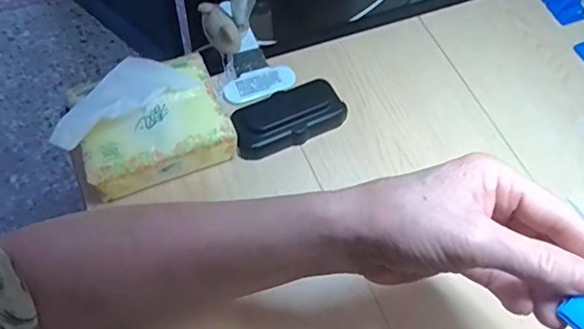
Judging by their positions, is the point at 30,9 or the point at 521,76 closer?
the point at 521,76

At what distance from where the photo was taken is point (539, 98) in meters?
0.51

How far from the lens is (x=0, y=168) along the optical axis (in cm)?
120.0

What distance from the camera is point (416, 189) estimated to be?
0.25m

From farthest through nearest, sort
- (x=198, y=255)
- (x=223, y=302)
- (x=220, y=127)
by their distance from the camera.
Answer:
(x=220, y=127), (x=223, y=302), (x=198, y=255)

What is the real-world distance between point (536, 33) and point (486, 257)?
16.49 inches

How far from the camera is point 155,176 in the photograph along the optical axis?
39.9 cm

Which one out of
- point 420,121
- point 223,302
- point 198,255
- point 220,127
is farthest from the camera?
point 420,121

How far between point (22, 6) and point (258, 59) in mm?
1341

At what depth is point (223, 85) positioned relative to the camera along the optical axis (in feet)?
1.55

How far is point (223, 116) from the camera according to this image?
399mm

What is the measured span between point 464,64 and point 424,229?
0.34 m

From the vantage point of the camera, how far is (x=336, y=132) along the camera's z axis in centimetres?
46.7

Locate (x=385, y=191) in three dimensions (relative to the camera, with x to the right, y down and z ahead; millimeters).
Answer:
(50, 14, 255)

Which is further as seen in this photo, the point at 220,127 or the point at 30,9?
the point at 30,9

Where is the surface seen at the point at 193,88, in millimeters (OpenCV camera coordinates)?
(-83, -64, 401)

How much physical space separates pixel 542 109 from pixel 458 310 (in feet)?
0.78

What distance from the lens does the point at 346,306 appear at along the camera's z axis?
0.38 metres

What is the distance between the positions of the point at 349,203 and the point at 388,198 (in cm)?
2.1

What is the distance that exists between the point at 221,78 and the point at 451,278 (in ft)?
0.94

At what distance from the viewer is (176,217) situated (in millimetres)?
292

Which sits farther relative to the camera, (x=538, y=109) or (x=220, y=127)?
(x=538, y=109)

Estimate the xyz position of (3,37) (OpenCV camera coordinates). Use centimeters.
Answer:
(-84.1, -36.9, 139.2)
